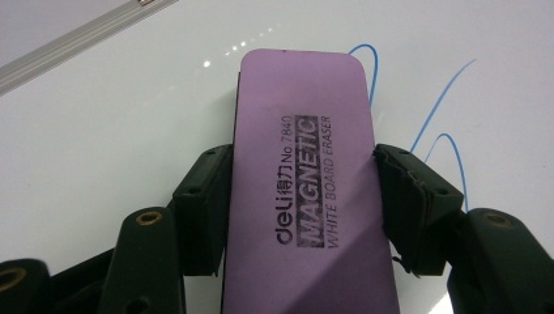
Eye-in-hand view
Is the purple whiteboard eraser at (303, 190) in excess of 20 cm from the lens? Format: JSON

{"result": false}

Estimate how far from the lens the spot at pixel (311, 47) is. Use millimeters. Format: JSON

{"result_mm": 158}

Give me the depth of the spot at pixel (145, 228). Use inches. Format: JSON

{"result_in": 2.4}

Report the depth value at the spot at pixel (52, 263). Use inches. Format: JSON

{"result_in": 4.5}

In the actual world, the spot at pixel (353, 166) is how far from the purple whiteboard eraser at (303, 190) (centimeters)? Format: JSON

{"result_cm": 1.8}

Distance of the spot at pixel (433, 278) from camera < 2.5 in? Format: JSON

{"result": false}

